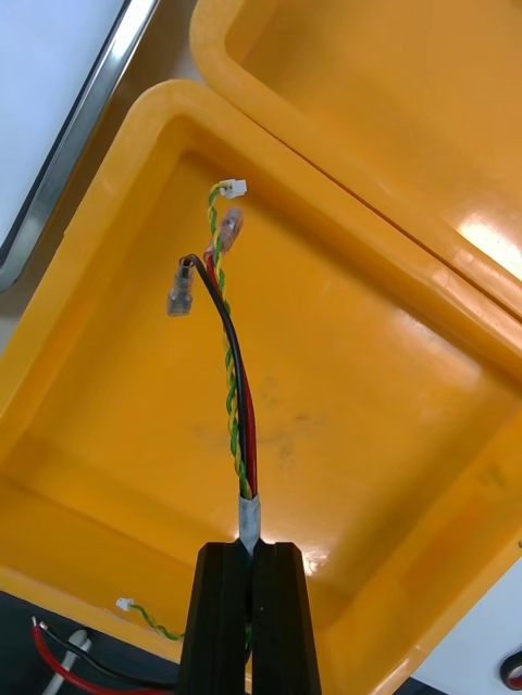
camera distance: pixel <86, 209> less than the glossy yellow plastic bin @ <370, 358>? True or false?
True
